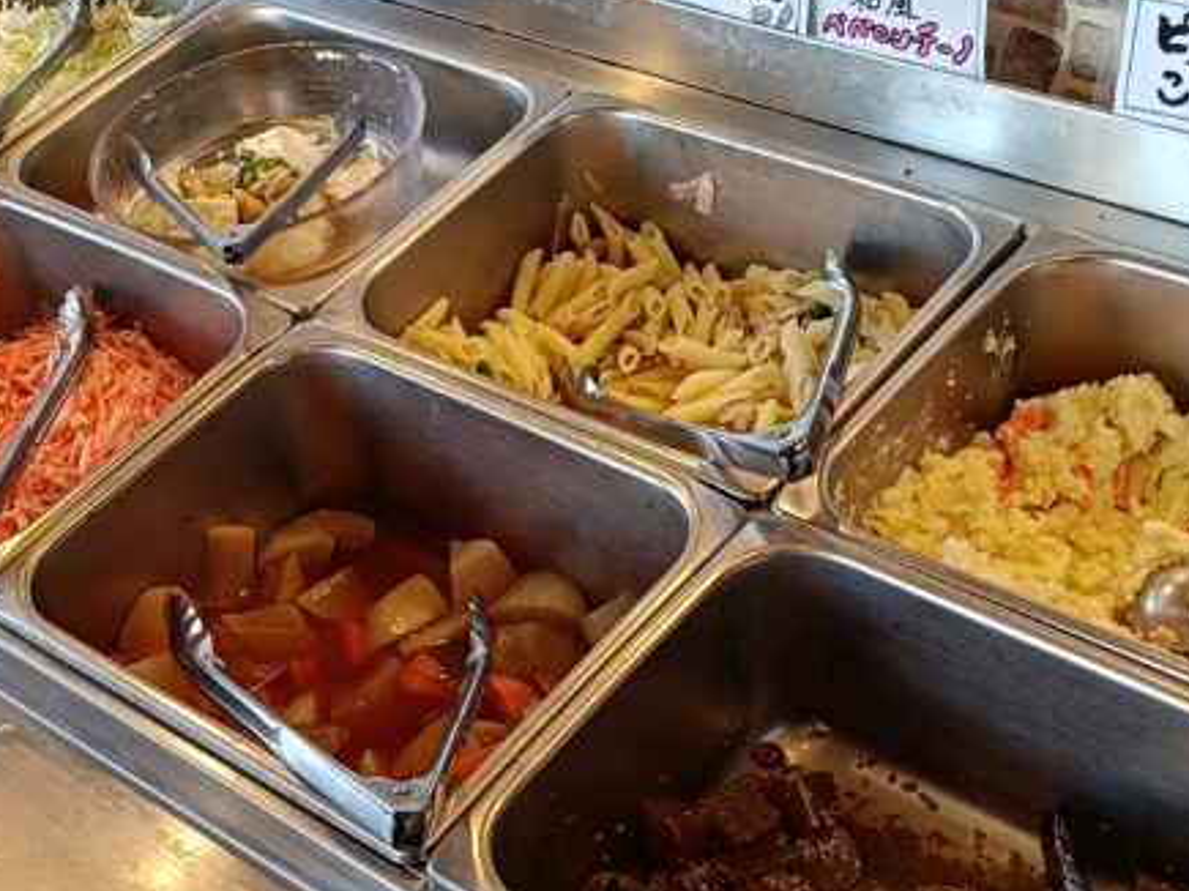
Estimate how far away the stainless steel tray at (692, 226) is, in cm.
121.6
